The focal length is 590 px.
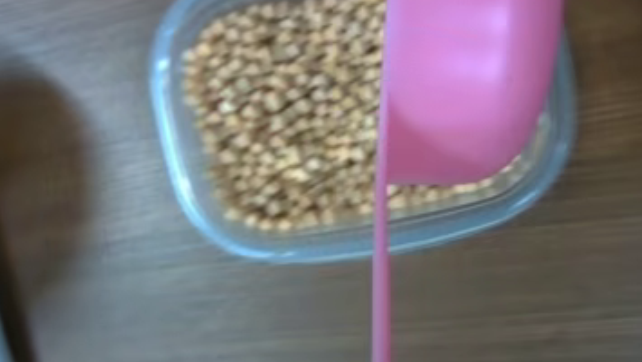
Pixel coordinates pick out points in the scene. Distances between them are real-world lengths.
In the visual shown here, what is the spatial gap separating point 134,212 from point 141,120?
0.051 m

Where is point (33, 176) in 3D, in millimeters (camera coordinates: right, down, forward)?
(-161, -2, 351)

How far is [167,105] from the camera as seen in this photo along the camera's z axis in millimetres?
248

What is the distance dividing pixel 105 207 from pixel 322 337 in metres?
0.141

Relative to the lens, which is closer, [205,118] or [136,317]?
[205,118]

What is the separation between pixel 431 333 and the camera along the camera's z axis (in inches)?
11.70

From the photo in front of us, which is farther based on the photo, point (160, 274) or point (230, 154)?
point (160, 274)

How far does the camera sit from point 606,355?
0.275 metres

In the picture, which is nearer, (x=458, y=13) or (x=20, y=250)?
(x=458, y=13)

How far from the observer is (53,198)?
0.349 metres

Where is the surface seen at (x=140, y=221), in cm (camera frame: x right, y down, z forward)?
(-9.9, 2.3, 33.6)

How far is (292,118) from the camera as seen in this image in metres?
0.255

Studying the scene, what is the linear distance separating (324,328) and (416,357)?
52 millimetres

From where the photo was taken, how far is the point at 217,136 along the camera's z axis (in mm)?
255

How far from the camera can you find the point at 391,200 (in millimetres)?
251

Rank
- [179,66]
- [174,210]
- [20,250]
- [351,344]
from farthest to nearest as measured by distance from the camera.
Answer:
[20,250] > [174,210] > [351,344] > [179,66]

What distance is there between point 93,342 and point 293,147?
18.7cm

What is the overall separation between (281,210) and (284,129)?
35mm

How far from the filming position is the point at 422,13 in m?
0.111

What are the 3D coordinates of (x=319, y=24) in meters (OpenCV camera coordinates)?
(0.000, -0.064, 0.250)

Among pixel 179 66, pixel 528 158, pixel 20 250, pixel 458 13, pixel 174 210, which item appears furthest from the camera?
pixel 20 250

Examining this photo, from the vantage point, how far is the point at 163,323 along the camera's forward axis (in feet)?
1.103

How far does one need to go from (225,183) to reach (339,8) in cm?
8.7
